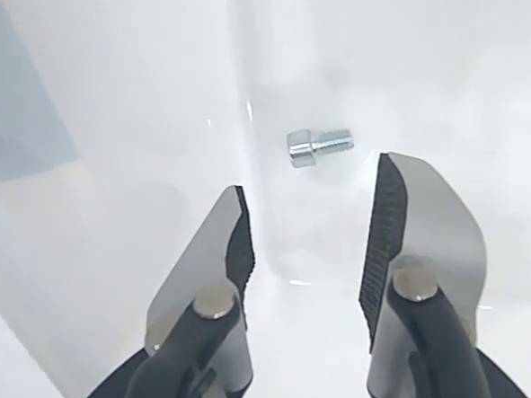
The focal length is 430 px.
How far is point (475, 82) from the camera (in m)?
0.137
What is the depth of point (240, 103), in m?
0.155
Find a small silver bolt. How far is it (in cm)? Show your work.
Location: (318, 144)
Edge pixels: (288, 151), (352, 139)
Size in pixels = √((352 - 288)² + (151 - 139)²) = 65 px
Actual size ≈ 2.4 cm
Depth = focal length × actual size / size in pixels = 430 × 2.4 / 65 = 15.9 cm
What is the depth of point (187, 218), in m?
0.195
